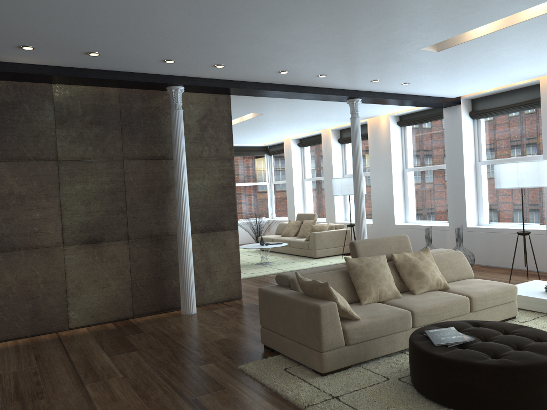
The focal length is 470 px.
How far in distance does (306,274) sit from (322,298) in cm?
68

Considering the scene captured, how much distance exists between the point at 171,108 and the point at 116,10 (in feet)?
8.23

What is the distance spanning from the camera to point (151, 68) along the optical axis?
5442 millimetres

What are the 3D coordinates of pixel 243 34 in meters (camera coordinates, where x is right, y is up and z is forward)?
(-0.28, 1.62, 4.48)

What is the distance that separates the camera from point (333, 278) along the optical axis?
4.51 meters

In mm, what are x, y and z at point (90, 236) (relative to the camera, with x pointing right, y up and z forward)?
(-2215, -377, 5719)

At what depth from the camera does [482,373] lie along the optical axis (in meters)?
2.90

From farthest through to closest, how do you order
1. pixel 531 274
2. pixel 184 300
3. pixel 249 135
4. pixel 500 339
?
pixel 249 135 > pixel 531 274 > pixel 184 300 > pixel 500 339

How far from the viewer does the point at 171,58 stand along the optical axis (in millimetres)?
5117

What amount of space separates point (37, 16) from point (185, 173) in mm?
2619

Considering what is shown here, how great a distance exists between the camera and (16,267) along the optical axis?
532cm

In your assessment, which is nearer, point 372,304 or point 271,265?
point 372,304

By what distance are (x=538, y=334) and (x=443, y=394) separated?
3.00 ft

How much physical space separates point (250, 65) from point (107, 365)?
357 centimetres

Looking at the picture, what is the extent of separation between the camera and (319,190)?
13.0m

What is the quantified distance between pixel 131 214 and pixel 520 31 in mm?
4859

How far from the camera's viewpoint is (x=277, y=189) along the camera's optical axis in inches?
586

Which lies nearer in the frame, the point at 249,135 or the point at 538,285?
the point at 538,285

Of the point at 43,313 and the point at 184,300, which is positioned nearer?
the point at 43,313

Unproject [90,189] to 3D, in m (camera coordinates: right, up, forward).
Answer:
(-2.21, 0.19, 5.73)

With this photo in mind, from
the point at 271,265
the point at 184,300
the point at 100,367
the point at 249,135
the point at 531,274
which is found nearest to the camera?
the point at 100,367

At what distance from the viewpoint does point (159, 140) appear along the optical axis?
617 cm

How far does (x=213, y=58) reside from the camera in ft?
17.1
